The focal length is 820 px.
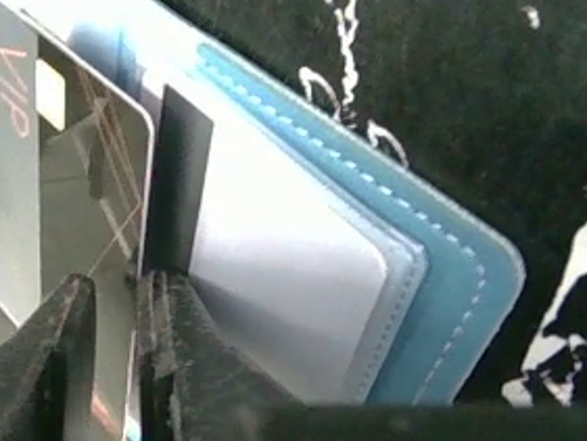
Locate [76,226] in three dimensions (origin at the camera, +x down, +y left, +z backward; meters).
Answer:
(0.001, 0.042, -0.154)

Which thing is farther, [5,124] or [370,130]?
[5,124]

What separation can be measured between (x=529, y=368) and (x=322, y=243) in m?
0.031

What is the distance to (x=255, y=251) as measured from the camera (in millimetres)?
126

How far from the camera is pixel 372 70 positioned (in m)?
0.109

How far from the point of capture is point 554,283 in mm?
103

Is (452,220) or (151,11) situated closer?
(452,220)

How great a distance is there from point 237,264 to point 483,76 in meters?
0.050

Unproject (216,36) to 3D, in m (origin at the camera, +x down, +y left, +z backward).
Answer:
(-0.029, 0.012, -0.127)

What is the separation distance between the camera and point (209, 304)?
0.138m

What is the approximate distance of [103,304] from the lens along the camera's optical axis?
0.159 metres

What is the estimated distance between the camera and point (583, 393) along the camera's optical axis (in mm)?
106

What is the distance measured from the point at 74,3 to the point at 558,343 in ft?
0.301

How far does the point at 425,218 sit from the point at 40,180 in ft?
0.272

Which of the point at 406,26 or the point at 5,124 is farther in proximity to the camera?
the point at 5,124

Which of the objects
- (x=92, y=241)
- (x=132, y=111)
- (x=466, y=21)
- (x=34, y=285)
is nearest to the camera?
(x=466, y=21)

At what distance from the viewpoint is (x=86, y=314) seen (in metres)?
0.130

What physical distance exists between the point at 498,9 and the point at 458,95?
0.012 meters

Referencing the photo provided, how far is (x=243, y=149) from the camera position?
0.121 m

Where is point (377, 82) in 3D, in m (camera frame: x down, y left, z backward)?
(-0.018, -0.011, -0.109)

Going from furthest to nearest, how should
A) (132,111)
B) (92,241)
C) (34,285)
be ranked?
(34,285) > (92,241) > (132,111)

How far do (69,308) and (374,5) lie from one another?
0.060m

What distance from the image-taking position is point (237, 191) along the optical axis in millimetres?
125
